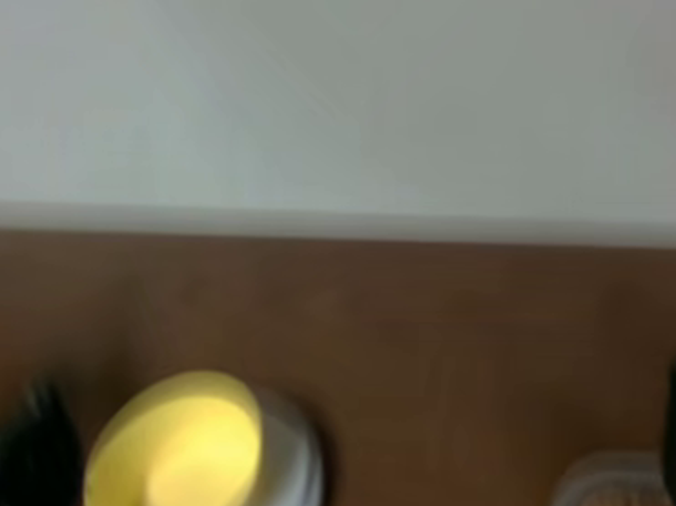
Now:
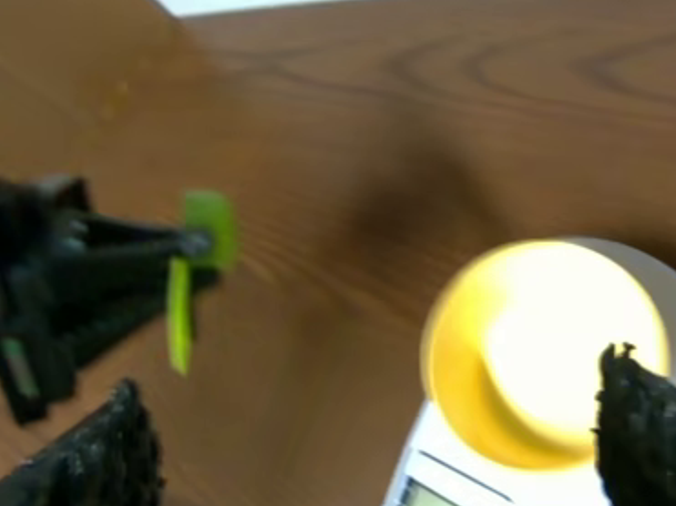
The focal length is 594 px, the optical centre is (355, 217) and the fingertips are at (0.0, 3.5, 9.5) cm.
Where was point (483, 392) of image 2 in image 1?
out of view
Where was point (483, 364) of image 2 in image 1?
[139, 504]
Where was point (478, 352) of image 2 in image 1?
[136, 488]
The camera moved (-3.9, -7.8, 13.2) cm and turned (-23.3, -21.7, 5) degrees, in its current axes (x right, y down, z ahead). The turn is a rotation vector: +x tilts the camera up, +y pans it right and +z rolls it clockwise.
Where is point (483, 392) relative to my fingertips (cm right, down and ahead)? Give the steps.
In image 1: out of view, so can't triangulate
Estimated depth ≈ 33.2 cm
Right of the camera = (x − centre x) × depth / focal length = (483 − 355) × 33.2 / 594 = 7.2 cm
Down from the camera = (y − centre y) × depth / focal length = (392 − 217) × 33.2 / 594 = 9.8 cm
Offset = (right, down, depth) − fingertips = (7.2, 9.8, 33.2) − (0.0, 3.5, 9.5) = (7.2, 6.3, 23.7) cm
Would the fingertips close on that exact spot? no
